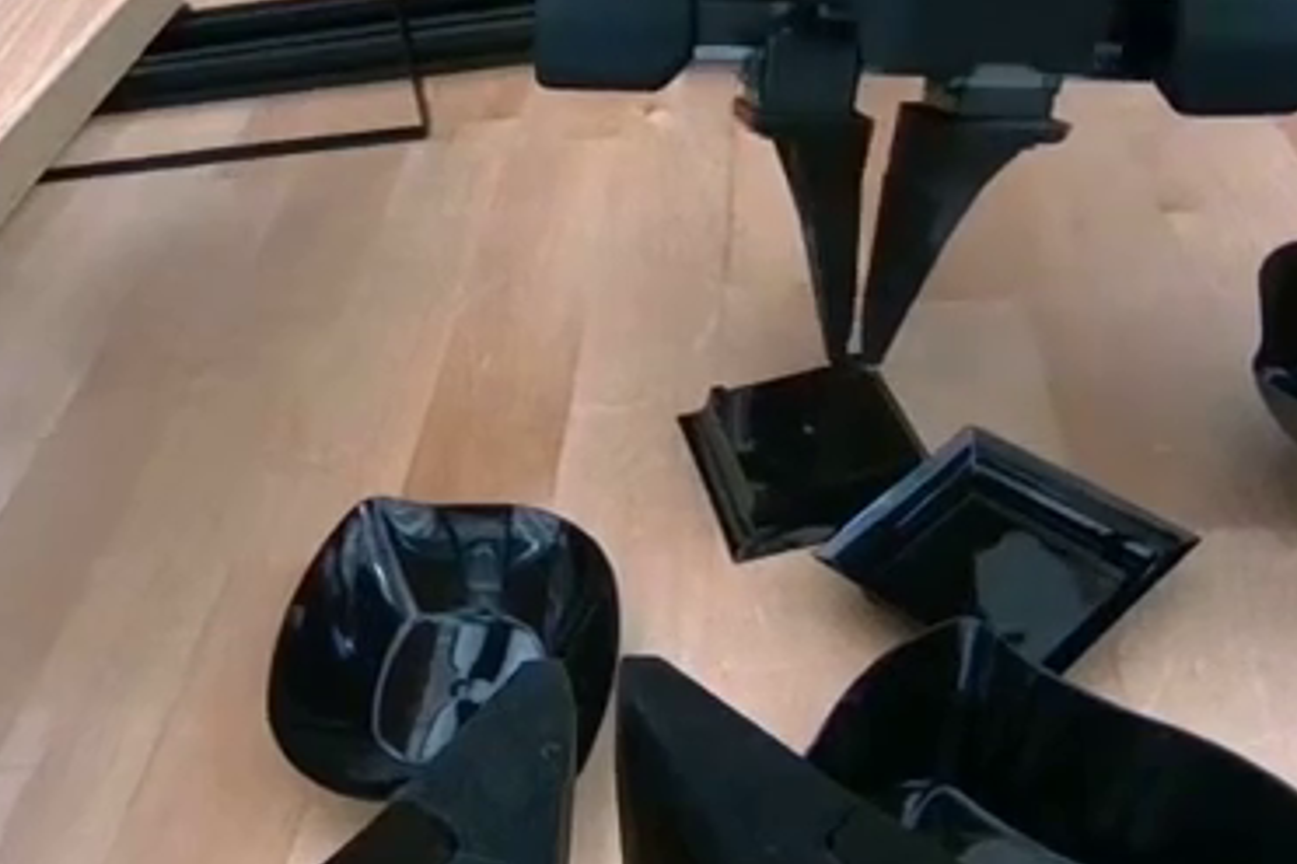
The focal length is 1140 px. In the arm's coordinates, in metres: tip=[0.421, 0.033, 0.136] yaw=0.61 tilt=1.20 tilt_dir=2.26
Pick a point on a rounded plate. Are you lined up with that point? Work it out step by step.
Rounded plate: at (449, 634)
Spot straight below the gripper: below the image
Offset right in the image: about -0.042 m
Offset up in the image: about 0.117 m
Image right, in the arm's axes = (cos(yaw), sin(yaw)) = (cos(0.61), sin(0.61)) = (0.820, 0.573)
Image up, in the arm's axes = (-sin(yaw), cos(yaw)) = (-0.573, 0.820)
Move = offset right * image right + offset up * image up = -0.042 * (0.820, 0.573) + 0.117 * (-0.573, 0.820) = (-0.101, 0.072) m
New position = tip + move = (0.421, 0.033) + (-0.101, 0.072) = (0.320, 0.105) m
Distance to move = sqrt((-0.101)^2 + 0.072^2) = 0.124 m
Lined up (within 0.02 m)? 0.124 >= 0.02, so no
